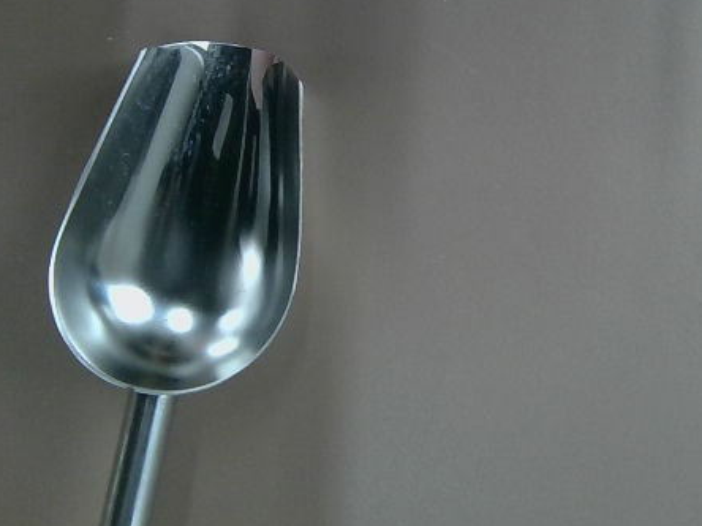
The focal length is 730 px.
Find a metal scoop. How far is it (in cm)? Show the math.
Pixel: (173, 270)
Endpoints: (51, 259), (265, 344)
Span in pixels = sqrt((265 - 51)^2 + (344 - 259)^2) = 230 px
Real span: about 9.2 cm
Depth = focal length * real span / span in pixels = 730 * 9.2 / 230 = 29.2 cm
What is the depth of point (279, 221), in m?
0.304
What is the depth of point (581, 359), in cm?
32.8
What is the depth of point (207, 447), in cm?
33.2
